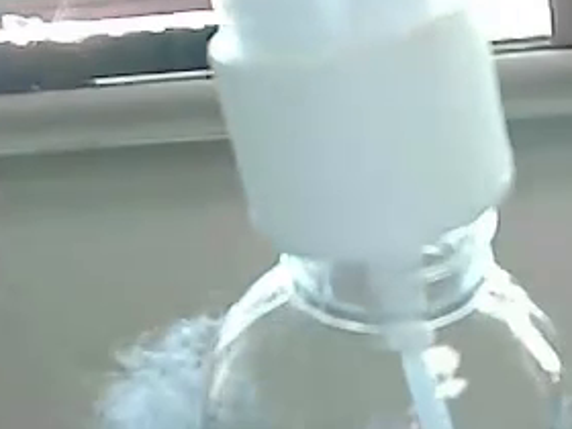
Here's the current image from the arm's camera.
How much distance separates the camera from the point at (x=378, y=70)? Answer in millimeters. Maybe 88 millimeters.
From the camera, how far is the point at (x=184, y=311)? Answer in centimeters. Its depth is about 50.6 centimeters.
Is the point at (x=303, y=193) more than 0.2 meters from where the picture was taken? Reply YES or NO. NO
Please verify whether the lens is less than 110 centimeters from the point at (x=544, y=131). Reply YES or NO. YES
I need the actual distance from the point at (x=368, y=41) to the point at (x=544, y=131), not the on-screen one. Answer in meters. It's about 0.391 meters.
